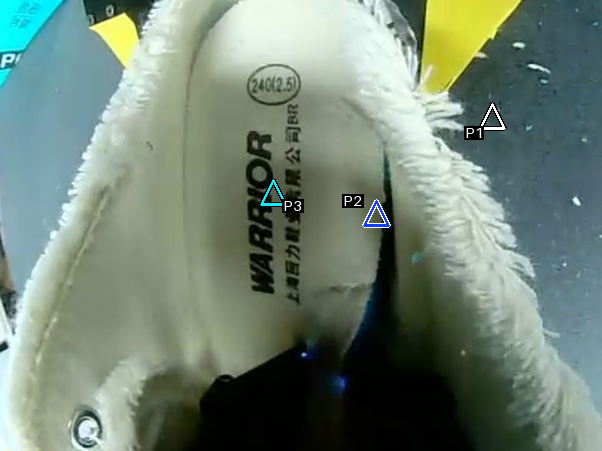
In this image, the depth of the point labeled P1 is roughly 3.1 inches.
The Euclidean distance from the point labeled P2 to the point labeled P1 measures 1.9 inches.
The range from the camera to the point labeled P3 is 3.5 inches.
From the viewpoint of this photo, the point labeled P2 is 3.2 inches away.
